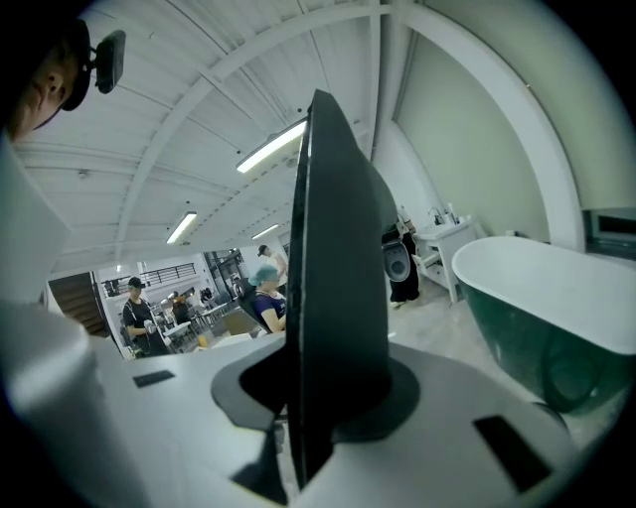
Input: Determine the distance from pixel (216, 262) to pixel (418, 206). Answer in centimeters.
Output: 569.9 centimeters
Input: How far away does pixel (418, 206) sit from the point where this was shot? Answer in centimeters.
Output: 216.7 centimeters
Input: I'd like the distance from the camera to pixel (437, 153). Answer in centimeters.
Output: 133.1 centimeters
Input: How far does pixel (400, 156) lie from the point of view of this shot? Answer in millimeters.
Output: 1971 millimeters
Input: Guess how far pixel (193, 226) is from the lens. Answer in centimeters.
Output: 297.3 centimeters
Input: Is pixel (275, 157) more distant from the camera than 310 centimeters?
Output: no
